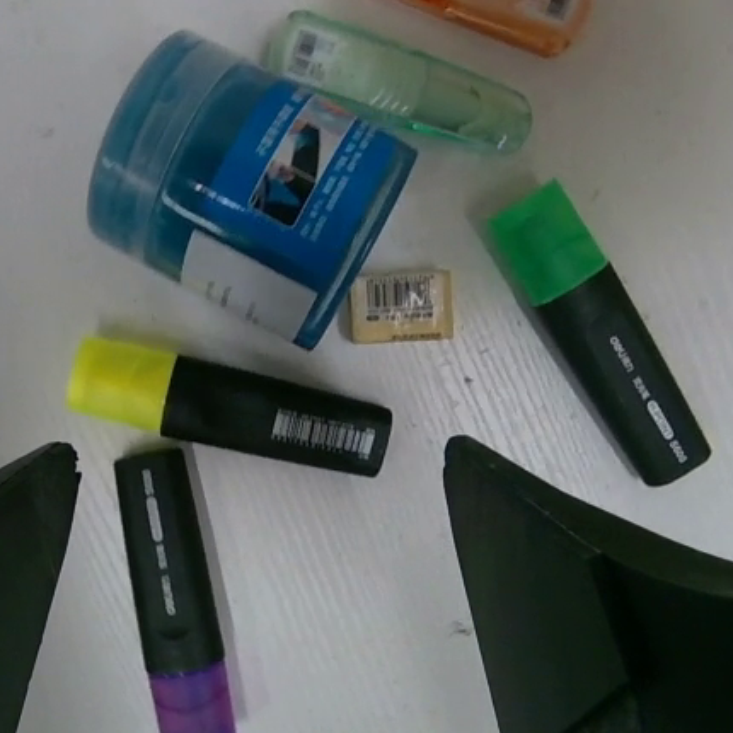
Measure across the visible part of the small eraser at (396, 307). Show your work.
True span ≈ 2.3 cm
Edges: (394, 269), (398, 341)
Span in pixels = √((398 - 394)² + (341 - 269)²) = 72 px
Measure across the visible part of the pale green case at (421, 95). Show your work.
True span ≈ 8.8 cm
Edges: (268, 37), (528, 137)
Span in pixels = √((528 - 268)² + (137 - 37)²) = 279 px
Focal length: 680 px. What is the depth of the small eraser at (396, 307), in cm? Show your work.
Distance from the camera = focal length × true span / span in pixels = 680 × 2.3 / 72 = 21.7 cm
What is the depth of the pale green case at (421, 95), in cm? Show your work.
Distance from the camera = focal length × true span / span in pixels = 680 × 8.8 / 279 = 21.4 cm
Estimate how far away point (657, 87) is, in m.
0.217
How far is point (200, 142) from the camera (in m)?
0.162
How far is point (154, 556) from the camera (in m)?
0.221
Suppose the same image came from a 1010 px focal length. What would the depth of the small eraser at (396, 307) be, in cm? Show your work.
Distance from the camera = focal length × true span / span in pixels = 1010 × 2.3 / 72 = 32.3 cm
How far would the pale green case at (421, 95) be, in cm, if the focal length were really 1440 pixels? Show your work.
Distance from the camera = focal length × true span / span in pixels = 1440 × 8.8 / 279 = 45.4 cm
